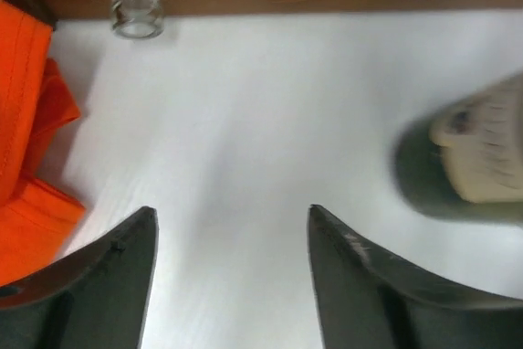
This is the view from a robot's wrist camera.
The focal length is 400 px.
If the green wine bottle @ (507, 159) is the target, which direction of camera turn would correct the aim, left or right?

right

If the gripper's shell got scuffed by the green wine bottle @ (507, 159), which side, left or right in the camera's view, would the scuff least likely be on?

left

